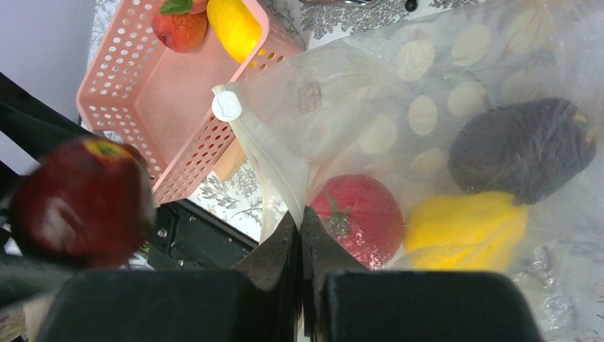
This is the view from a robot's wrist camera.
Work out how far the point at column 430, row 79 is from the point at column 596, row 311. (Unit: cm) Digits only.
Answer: 22.0
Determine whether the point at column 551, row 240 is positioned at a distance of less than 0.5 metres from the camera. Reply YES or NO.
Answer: YES.
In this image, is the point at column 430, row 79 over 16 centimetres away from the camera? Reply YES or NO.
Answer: YES.
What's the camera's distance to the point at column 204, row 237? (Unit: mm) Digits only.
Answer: 456
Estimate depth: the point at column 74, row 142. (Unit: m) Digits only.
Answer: 0.178
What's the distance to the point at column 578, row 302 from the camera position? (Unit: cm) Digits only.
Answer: 24.5
